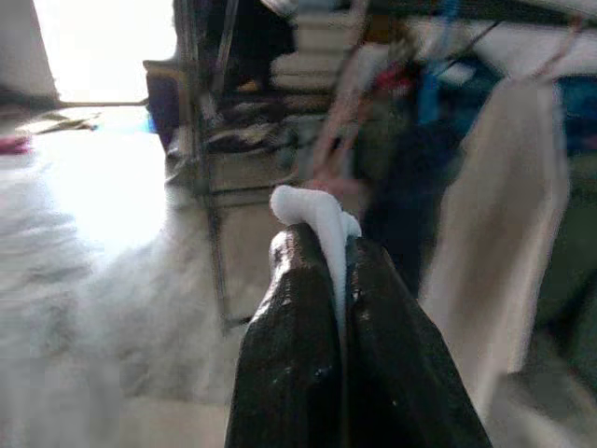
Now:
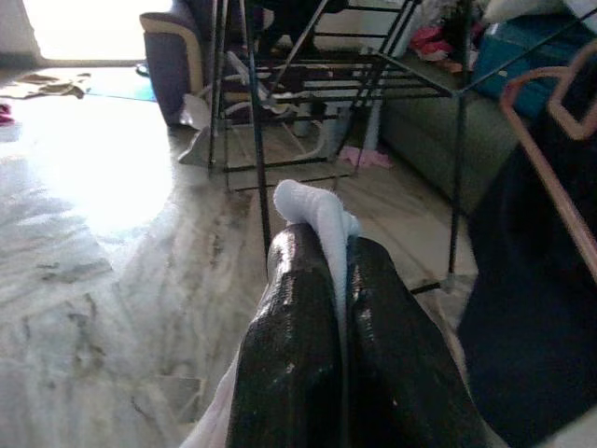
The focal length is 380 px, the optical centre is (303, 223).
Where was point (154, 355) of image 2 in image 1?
[115, 342]
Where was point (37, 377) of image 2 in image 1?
[11, 357]
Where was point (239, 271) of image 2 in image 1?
[204, 276]
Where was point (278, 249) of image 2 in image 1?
on the gripper
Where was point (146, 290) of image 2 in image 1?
[118, 290]
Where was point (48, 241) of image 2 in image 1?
[40, 248]
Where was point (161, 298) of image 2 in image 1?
[130, 296]
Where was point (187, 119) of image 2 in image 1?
[174, 147]
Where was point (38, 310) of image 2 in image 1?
[21, 303]
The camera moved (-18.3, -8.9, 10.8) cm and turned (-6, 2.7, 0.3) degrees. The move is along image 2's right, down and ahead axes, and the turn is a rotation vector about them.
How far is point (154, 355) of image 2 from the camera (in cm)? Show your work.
In image 1: (115, 342)
Lens distortion: small
With the camera's turn undone = (115, 342) rotated by (6, -2.7, -0.3) degrees = (98, 303)
Shift in x = 98 - 154 = -56 px
Pixels from centre = 98 - 303 = -205 px
Depth = (focal length * move right - pixels from centre * move ahead) / shift = (380 * (-18.3) - (-205) * 10.8) / (-56) = (-6954 - (-2214)) / (-56) = -4740 / (-56) = 84.6 cm
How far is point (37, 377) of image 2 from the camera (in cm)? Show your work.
In image 1: (11, 357)
Lens distortion: small
With the camera's turn undone = (11, 357) rotated by (6, -2.7, -0.3) degrees = (-8, 319)
Shift in y = 319 - 377 = -58 px
Pixels from centre = 319 - 223 = 96 px
Depth = (focal length * move down - pixels from centre * move ahead) / shift = (380 * (-8.9) - 96 * 10.8) / (-58) = (-3382 - 1036.8) / (-58) = -4418.8 / (-58) = 76.2 cm
